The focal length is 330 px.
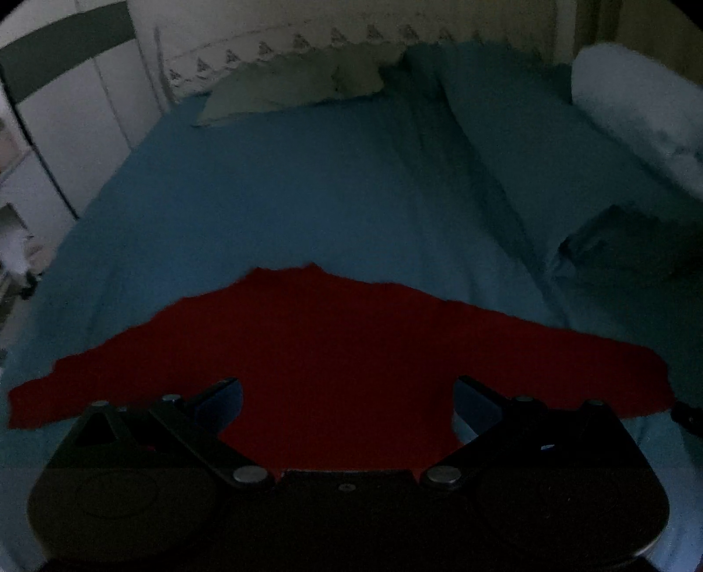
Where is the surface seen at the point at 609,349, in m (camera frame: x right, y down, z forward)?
(0.416, 0.081, 0.425)

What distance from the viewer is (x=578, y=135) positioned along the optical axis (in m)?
0.451

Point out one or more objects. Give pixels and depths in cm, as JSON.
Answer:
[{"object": "red sweater", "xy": [338, 352], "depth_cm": 45.8}, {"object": "blue bed", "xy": [264, 198], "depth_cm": 67.9}]

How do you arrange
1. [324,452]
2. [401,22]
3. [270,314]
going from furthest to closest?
[401,22] > [270,314] > [324,452]

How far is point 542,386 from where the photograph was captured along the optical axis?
41.0 centimetres

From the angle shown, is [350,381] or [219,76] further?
[219,76]

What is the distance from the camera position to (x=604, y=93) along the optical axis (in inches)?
16.20

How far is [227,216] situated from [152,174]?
1.411 ft

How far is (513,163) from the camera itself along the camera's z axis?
22.71 inches

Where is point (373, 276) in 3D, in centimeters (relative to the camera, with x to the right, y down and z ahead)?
(2.6, -3.8, 53.9)

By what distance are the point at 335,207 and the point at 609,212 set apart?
0.506 meters

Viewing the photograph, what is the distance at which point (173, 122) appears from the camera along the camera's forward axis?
1.081m

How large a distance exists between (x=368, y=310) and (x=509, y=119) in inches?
20.77

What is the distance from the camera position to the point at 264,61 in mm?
1140

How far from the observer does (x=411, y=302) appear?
1.652 ft

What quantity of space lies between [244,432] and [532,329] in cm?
44.1

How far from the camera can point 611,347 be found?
42.5 centimetres

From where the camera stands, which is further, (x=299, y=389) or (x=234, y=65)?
(x=234, y=65)
